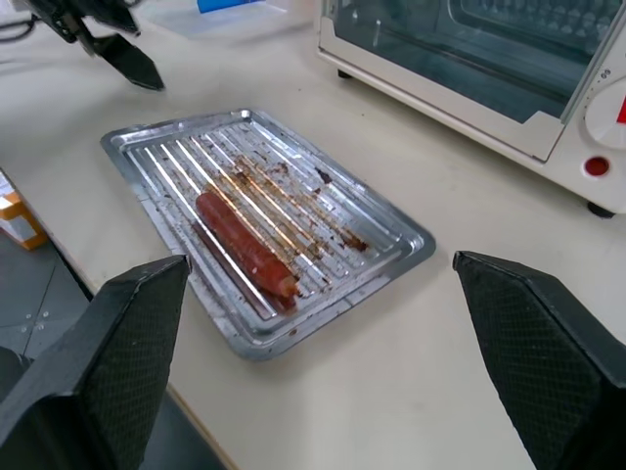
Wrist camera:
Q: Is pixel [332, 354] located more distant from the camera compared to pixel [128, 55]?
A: nope
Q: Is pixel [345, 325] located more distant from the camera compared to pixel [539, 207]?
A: nope
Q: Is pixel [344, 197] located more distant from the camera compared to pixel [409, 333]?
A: yep
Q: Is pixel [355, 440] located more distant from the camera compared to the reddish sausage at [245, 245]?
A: nope
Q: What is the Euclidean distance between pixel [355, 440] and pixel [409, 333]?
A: That's roughly 6.8 cm.
